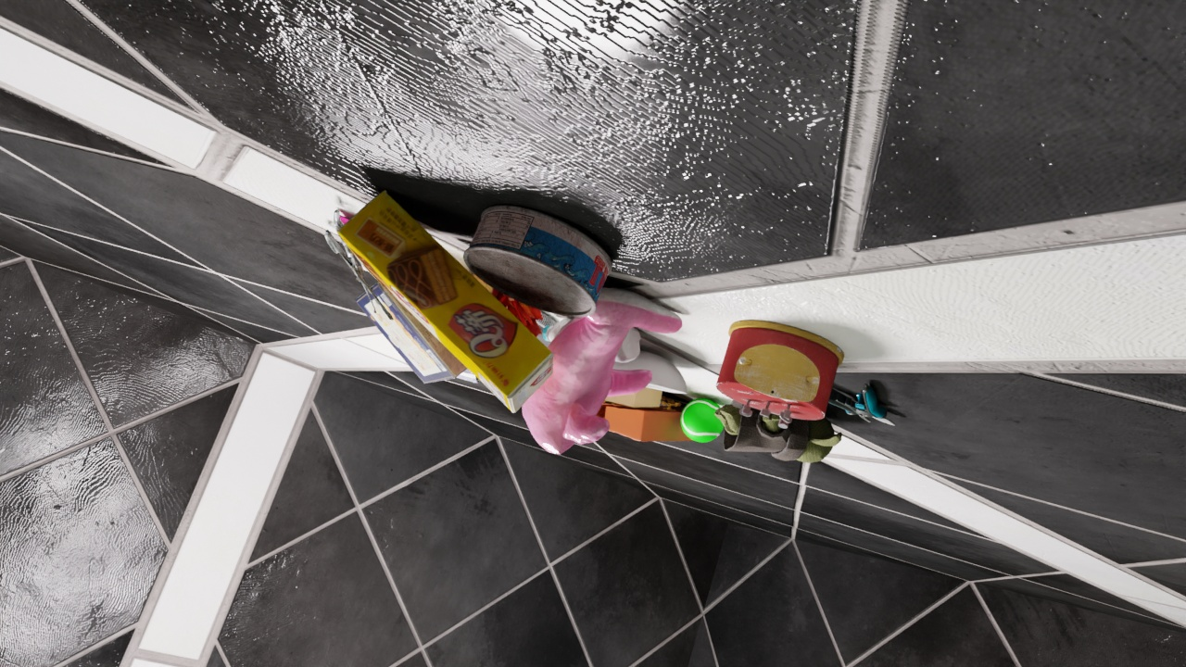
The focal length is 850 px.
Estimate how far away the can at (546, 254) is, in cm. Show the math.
Endpoints: (474, 232), (603, 286)
Real size ≈ 12.8 cm
Size in pixels = √((603 - 474)² + (286 - 232)²) = 140 px
Distance from the camera = focal length · real size / size in pixels = 850 · 12.8 / 140 = 77.7 cm
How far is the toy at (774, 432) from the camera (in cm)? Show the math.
Endpoints: (716, 415), (841, 436)
Real size ≈ 16.5 cm
Size in pixels = √((841 - 716)² + (436 - 415)²) = 127 px
Distance from the camera = focal length · real size / size in pixels = 850 · 16.5 / 127 = 110.4 cm
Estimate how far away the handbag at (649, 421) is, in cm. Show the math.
Endpoints: (599, 413), (682, 408)
Real size ≈ 12.9 cm
Size in pixels = √((682 - 599)² + (413 - 408)²) = 83 px
Distance from the camera = focal length · real size / size in pixels = 850 · 12.9 / 83 = 132.1 cm
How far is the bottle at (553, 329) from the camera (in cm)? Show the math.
Endpoints: (544, 332), (640, 348)
Real size ≈ 11.9 cm
Size in pixels = √((640 - 544)² + (348 - 332)²) = 97 px
Distance from the camera = focal length · real size / size in pixels = 850 · 11.9 / 97 = 104.3 cm
